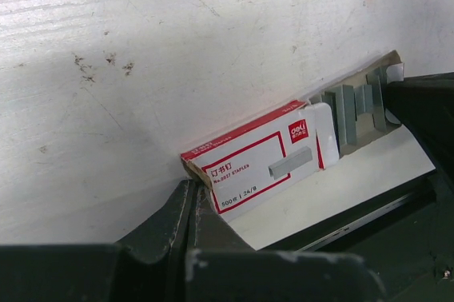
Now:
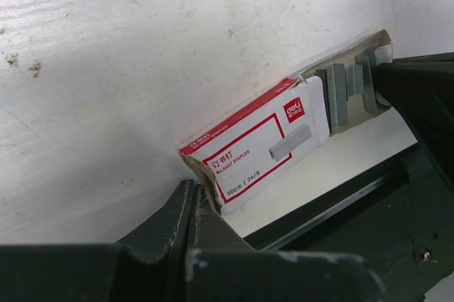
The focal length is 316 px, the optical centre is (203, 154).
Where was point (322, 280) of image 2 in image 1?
on the gripper
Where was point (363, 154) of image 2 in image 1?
[397, 170]
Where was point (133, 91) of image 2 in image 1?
[205, 95]
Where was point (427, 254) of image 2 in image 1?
[447, 272]
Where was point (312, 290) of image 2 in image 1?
on the gripper
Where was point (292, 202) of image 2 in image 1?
[329, 210]
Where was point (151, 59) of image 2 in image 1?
[224, 67]
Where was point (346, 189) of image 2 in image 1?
[377, 202]
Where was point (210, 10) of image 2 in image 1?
[279, 27]
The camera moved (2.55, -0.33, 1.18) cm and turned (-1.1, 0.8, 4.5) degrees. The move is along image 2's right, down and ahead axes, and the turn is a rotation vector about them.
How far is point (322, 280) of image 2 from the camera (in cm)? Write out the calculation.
Match in image 1: it moves with the camera, so can't triangulate
Estimated depth: about 3.1 cm
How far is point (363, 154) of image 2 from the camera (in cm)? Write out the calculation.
Match in image 1: (397, 170)
Lens distortion: small
Corrected for the turn = (397, 170) rotated by (1.1, -0.8, -4.5) degrees = (391, 149)
Parallax in x = 391 - 363 = 28 px
Pixels from centre = 391 - 203 = 188 px
Depth = (focal length * move right - pixels from centre * move ahead) / parallax = (316 * 2.55 - 188 * 1.18) / 28 = (805.8 - 221.84) / 28 = 583.96 / 28 = 20.9 cm
